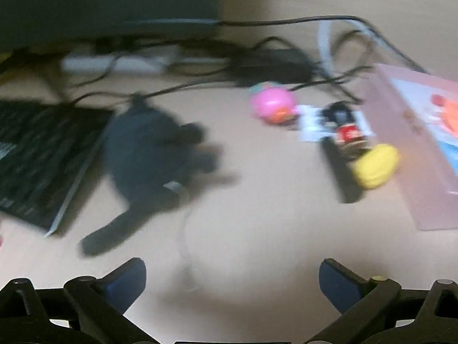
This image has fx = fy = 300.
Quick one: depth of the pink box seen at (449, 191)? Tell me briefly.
Maybe 7.6 in.
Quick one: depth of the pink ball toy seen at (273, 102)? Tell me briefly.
Maybe 11.8 in.
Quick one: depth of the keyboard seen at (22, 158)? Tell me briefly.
Maybe 8.8 in.
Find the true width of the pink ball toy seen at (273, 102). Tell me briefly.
About 1.8 in across.
